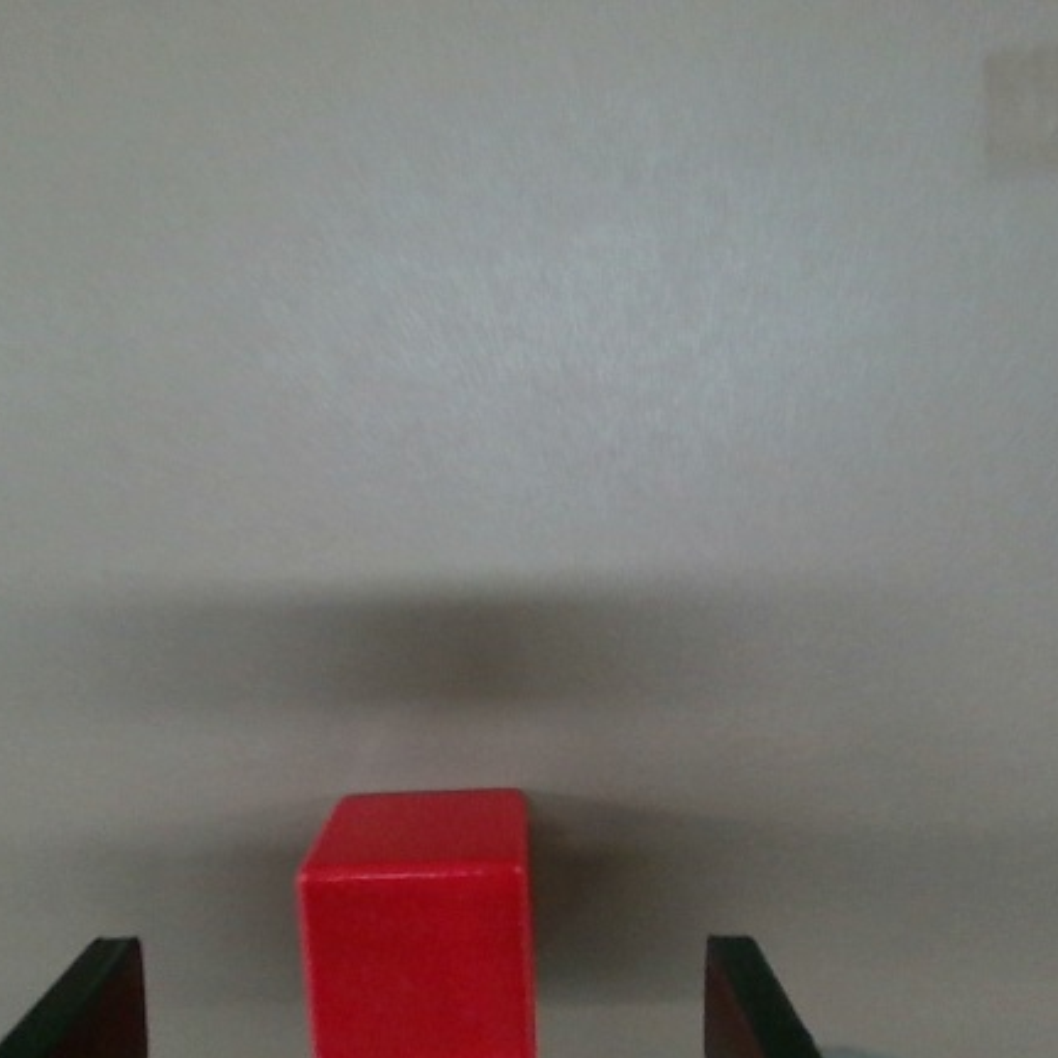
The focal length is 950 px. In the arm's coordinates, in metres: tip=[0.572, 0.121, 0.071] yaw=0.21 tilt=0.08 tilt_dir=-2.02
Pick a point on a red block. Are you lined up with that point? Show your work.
Red block: at (416, 914)
Going straight down, the gripper lands at: (444, 875)
Gap right in the image ≈ -0.007 m
Gap up in the image ≈ -0.008 m
Image right, in the arm's axes = (cos(yaw), sin(yaw)) = (cos(0.21), sin(0.21)) = (0.978, 0.208)
Image up, in the arm's axes = (-sin(yaw), cos(yaw)) = (-0.208, 0.978)
Move = gap right * image right + gap up * image up = -0.007 * (0.978, 0.208) + (-0.008) * (-0.208, 0.978) = (-0.005, -0.009) m
New position = tip + move = (0.572, 0.121) + (-0.005, -0.009) = (0.567, 0.112) m
Length of the move = sqrt((-0.005)^2 + (-0.009)^2) = 0.010 m
Lined up (within 0.02 m)? 0.010 < 0.02, so yes
